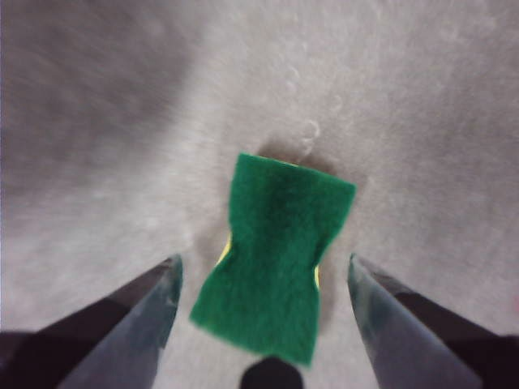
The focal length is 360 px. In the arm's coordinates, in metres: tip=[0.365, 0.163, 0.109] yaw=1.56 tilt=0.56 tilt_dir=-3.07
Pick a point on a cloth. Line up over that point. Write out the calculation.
Cloth: pixel (276, 259)
Where the gripper would land: (270, 263)
Gap right in the image ≈ 0.003 m
Gap up in the image ≈ 0.002 m
Image right, in the arm's axes = (cos(yaw), sin(yaw)) = (cos(1.56), sin(1.56)) = (0.011, 1.000)
Image up, in the arm's axes = (-sin(yaw), cos(yaw)) = (-1.000, 0.011)
Move = gap right × image right + gap up × image up = 0.003 × (0.011, 1.000) + 0.002 × (-1.000, 0.011) = (-0.002, 0.003) m
Target = tip + move = (0.365, 0.163) + (-0.002, 0.003) = (0.363, 0.166) m
Distance to move = √((-0.002)² + 0.003²) = 0.004 m
Lined up to begin with (within 0.02 m)? 0.004 < 0.02, so yes
